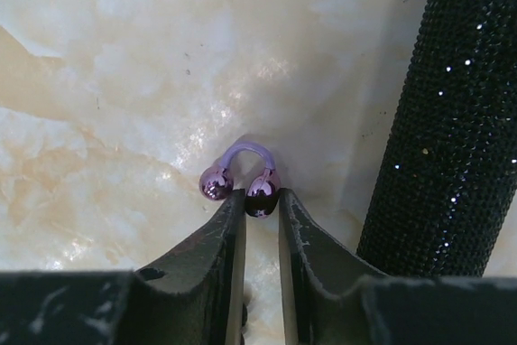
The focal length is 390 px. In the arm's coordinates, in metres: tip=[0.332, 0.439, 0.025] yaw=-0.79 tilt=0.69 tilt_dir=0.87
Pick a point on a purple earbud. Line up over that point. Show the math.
Purple earbud: at (216, 181)
Going straight down, the gripper lands at: (263, 195)
Error right in the picture: about -0.018 m
Error up in the picture: about 0.006 m
Picture right, in the arm's axes = (cos(yaw), sin(yaw)) = (cos(-0.79), sin(-0.79)) = (0.704, -0.710)
Picture up, in the arm's axes = (-sin(yaw), cos(yaw)) = (0.710, 0.704)
Move = error right * picture right + error up * picture up = -0.018 * (0.704, -0.710) + 0.006 * (0.710, 0.704) = (-0.008, 0.017) m
Goal = tip + move = (0.332, 0.439) + (-0.008, 0.017) = (0.324, 0.456) m
Length of the move = sqrt((-0.008)^2 + 0.017^2) = 0.019 m
Already lined up (within 0.02 m)? 0.019 < 0.02, so yes
